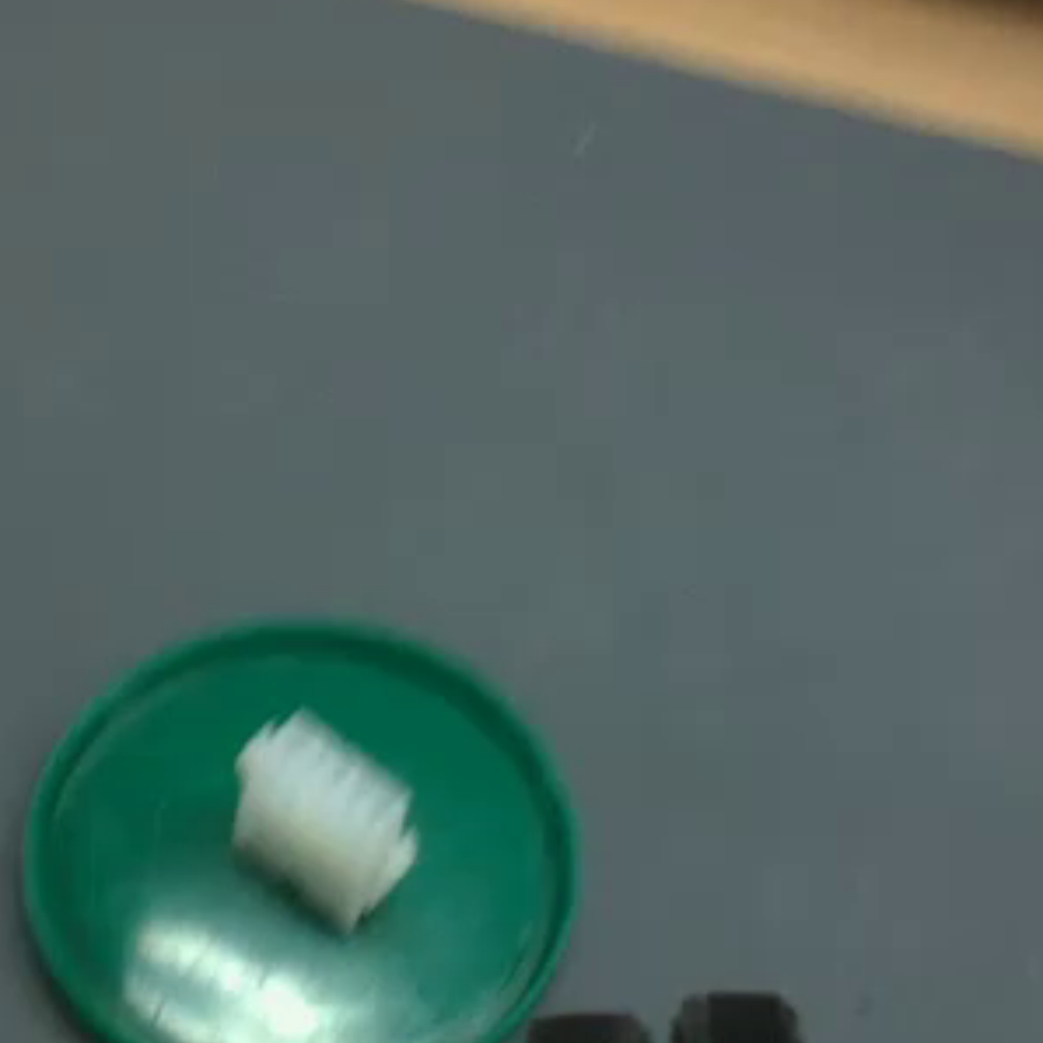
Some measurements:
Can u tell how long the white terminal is 33 millimetres
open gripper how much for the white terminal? 23 millimetres
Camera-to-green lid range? 328 millimetres
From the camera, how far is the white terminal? 326 millimetres
